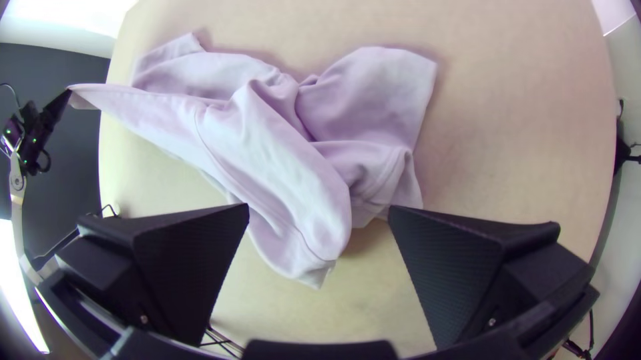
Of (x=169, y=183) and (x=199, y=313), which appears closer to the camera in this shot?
(x=199, y=313)

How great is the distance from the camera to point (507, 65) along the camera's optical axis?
0.527 ft

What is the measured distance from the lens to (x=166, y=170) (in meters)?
0.330

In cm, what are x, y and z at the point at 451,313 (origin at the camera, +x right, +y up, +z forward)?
(4.4, -5.4, 5.3)

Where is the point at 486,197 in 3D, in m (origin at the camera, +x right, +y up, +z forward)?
(0.161, -0.044, 0.175)

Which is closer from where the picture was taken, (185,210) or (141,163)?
(185,210)

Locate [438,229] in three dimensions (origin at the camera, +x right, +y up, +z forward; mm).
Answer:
(40, -26, 67)

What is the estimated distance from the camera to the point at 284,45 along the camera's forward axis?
245 millimetres

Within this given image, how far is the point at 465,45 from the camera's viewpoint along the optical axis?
177 mm

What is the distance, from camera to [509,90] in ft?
0.533

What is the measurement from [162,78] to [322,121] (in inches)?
10.90

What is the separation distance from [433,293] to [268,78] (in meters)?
0.231

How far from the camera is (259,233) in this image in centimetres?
19.9

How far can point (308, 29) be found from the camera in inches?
9.22

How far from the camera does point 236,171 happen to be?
19.4 centimetres

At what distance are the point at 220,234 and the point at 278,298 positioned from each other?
243mm

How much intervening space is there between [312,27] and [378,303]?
32.3cm

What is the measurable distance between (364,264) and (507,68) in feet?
0.832

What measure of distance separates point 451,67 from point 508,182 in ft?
0.415

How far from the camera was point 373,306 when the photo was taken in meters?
0.215

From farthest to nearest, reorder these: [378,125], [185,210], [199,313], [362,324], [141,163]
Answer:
[141,163], [185,210], [362,324], [378,125], [199,313]

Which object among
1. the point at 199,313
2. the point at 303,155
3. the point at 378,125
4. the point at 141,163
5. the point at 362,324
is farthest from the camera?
the point at 141,163

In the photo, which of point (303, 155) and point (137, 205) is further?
point (137, 205)
